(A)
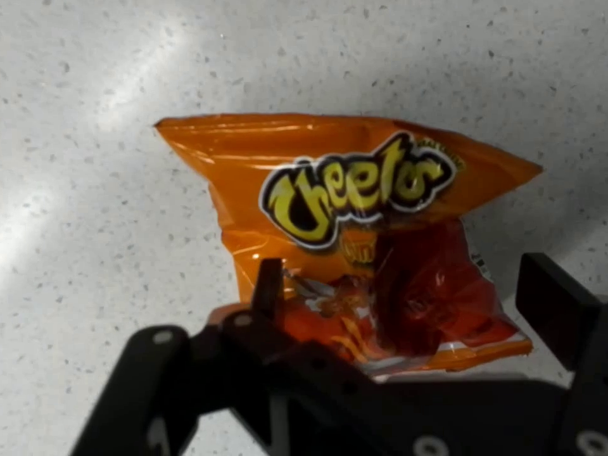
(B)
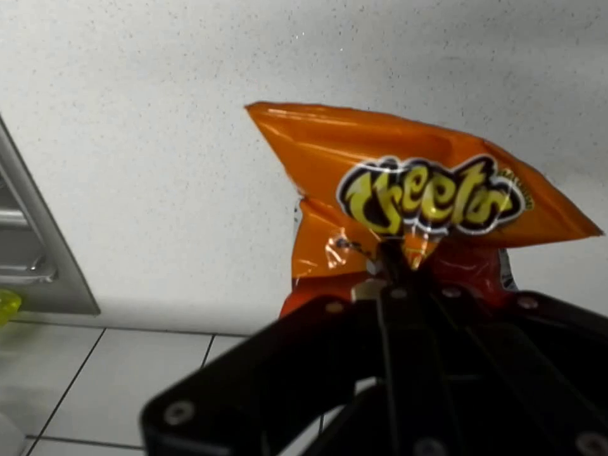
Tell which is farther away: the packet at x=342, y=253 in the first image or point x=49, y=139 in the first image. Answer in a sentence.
Point x=49, y=139 in the first image is further away.
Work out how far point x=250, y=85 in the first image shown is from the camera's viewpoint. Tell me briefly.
Depth: 18.0 cm.
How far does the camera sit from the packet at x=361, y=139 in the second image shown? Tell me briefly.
About 14.6 cm.
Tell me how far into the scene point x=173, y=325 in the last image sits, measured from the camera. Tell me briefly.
Maybe 80.4 cm.
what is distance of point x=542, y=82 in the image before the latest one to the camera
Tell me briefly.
About 18.0 cm.
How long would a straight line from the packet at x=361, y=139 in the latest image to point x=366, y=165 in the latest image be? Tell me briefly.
About 0.8 cm.
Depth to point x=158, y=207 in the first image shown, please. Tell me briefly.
Depth: 19.2 cm.
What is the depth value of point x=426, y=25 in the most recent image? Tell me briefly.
Looks like 43.9 cm.
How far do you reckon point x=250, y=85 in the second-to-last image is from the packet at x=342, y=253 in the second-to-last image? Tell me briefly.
7.7 cm or so.
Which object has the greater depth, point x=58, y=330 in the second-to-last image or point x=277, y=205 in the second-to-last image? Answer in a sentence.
Point x=58, y=330 in the second-to-last image is farther.
